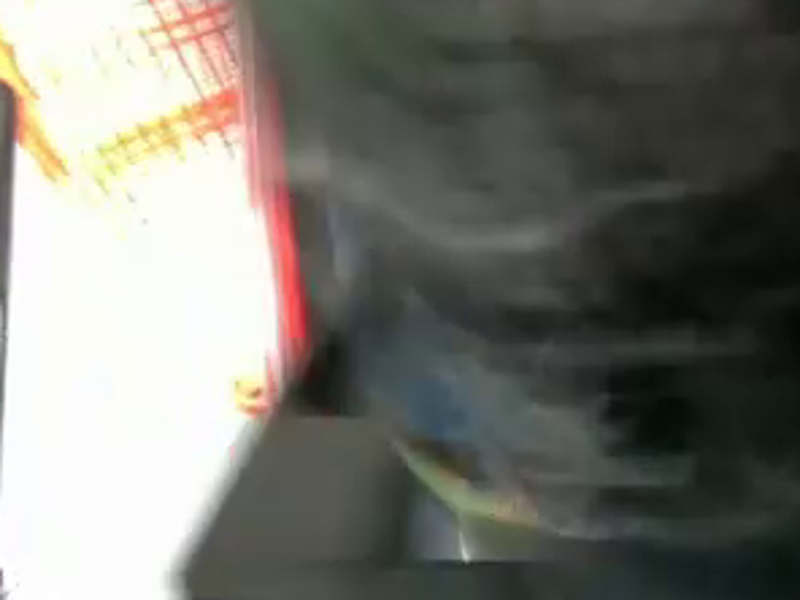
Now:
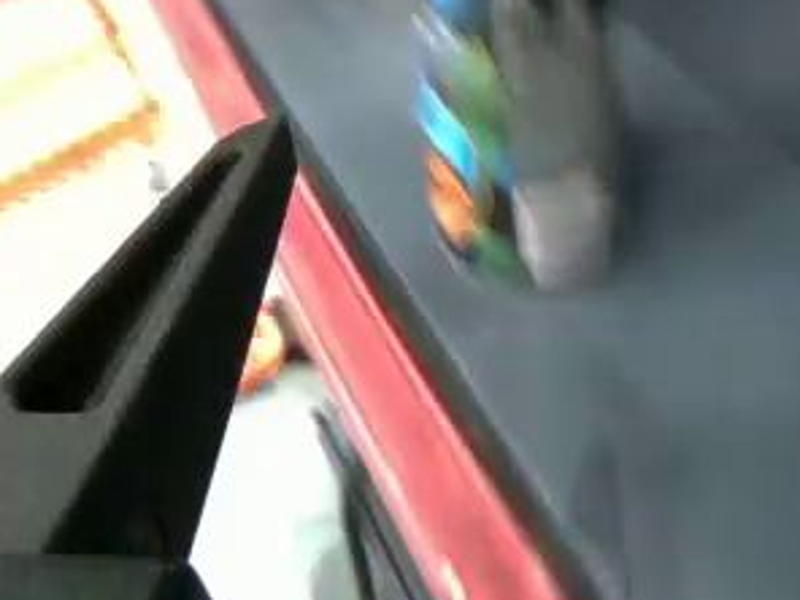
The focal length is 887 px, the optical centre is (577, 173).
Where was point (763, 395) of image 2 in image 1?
out of view
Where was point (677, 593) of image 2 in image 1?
out of view
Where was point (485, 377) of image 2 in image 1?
out of view
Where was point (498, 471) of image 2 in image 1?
out of view
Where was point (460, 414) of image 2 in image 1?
out of view
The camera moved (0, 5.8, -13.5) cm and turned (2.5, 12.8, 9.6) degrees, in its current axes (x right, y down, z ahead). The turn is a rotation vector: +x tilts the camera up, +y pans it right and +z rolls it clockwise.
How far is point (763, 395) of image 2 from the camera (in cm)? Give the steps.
Same point in image 1: out of view, so can't triangulate
Depth ≈ 26.5 cm
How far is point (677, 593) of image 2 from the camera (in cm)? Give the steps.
Same point in image 1: out of view, so can't triangulate
Depth ≈ 22.7 cm
